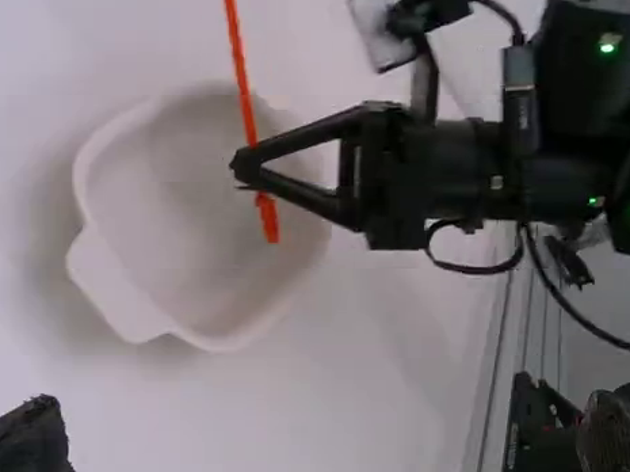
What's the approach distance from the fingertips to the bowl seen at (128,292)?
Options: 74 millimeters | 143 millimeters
143 millimeters
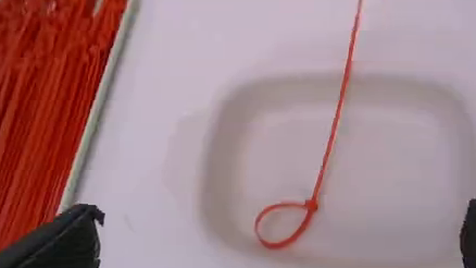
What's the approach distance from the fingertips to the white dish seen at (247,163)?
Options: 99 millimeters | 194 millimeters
194 millimeters
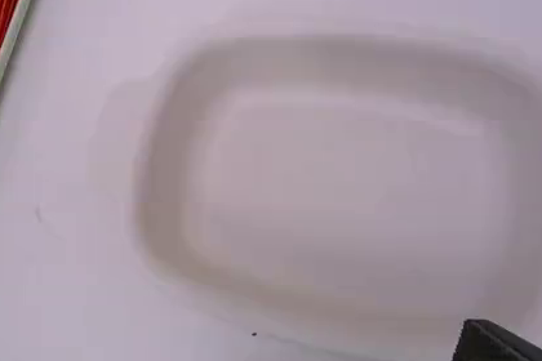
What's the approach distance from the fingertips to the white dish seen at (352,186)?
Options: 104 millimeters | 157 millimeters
157 millimeters
